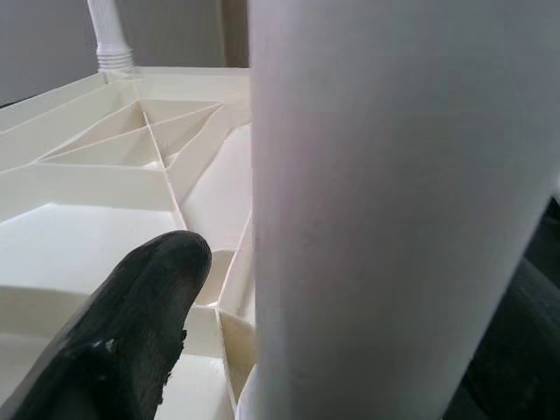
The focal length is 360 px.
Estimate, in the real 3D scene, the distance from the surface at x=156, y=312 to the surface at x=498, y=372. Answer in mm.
The distance is about 61 mm.

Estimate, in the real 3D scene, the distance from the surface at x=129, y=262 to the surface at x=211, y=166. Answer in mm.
The distance is about 242 mm.

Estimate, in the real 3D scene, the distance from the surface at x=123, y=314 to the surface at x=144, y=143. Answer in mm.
The distance is about 287 mm.

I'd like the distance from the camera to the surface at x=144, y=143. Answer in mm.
That's 322 mm.

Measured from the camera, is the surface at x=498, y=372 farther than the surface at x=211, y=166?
no

